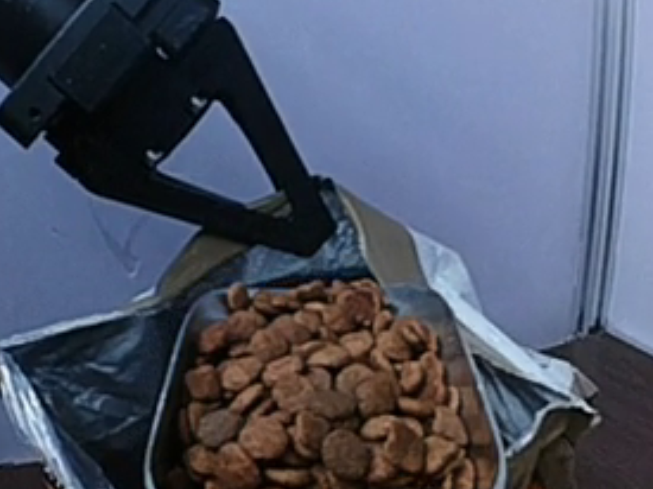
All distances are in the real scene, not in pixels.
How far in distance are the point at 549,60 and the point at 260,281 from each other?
23.93 inches

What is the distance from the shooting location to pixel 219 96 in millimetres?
242

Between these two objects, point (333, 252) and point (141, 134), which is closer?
point (141, 134)

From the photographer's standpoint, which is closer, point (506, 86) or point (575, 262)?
point (506, 86)

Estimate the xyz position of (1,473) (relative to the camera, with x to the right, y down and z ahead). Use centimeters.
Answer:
(-25.4, 18.7, 58.8)

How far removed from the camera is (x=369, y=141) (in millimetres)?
723

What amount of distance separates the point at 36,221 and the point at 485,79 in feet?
1.432

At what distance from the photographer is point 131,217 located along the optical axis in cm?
65.3

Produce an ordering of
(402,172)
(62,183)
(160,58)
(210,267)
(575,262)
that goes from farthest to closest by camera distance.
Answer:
(575,262)
(402,172)
(62,183)
(210,267)
(160,58)

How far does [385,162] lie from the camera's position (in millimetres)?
738

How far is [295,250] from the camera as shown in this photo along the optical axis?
0.870 feet

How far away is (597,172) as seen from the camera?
0.849 metres

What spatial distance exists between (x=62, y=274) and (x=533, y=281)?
0.494m

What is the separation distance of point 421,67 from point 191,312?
1.696 ft

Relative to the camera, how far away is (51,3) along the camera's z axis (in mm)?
219

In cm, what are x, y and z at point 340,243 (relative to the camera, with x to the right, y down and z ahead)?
(0.5, 0.0, 27.4)

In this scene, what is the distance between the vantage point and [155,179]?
241mm

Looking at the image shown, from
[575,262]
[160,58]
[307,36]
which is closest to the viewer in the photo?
[160,58]

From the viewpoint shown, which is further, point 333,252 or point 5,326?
point 5,326

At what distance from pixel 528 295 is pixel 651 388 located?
185 mm

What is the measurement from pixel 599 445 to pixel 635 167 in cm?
32.6

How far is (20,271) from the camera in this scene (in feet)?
2.045

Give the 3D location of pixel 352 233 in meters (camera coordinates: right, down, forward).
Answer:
(0.009, -0.004, 0.272)
